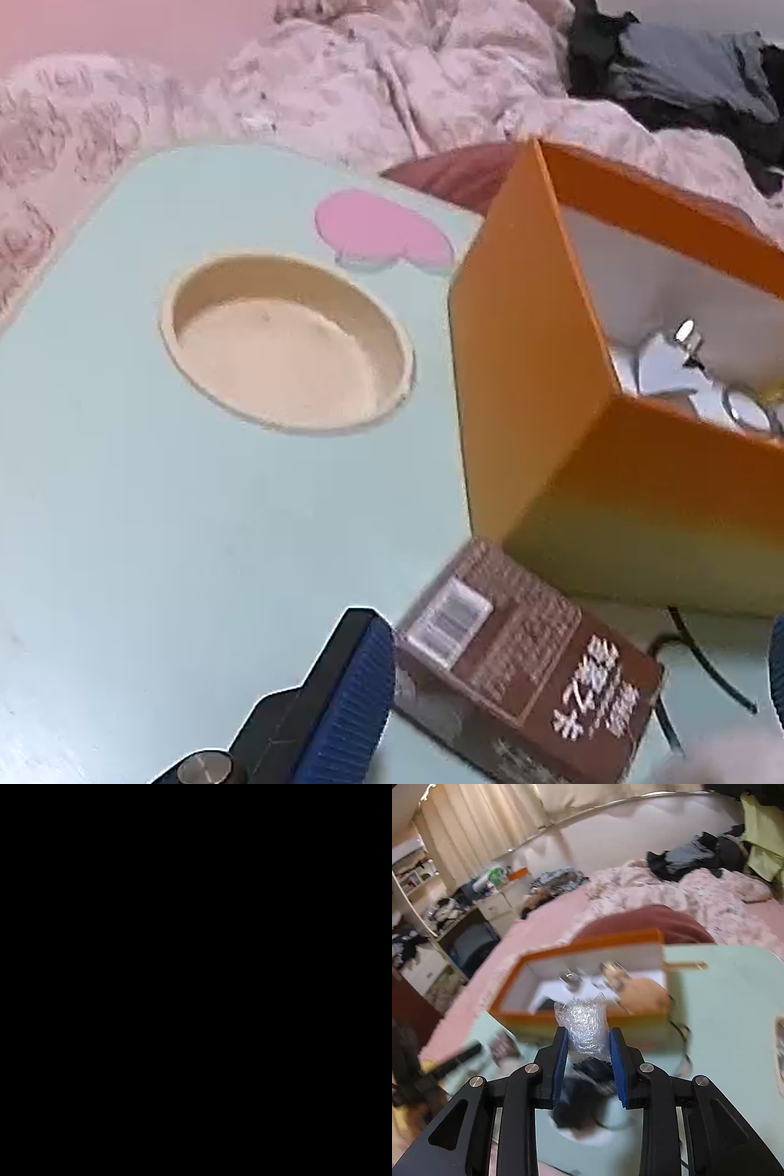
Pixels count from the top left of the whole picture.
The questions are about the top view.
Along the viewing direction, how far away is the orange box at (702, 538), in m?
0.169 m

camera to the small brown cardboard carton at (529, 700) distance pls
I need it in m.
0.135 m

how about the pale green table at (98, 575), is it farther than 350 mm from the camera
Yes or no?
no

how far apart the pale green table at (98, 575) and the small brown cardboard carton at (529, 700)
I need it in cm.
9.3 cm

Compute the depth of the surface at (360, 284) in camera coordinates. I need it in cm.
25.6 cm

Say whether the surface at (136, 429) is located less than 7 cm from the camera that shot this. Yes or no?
no

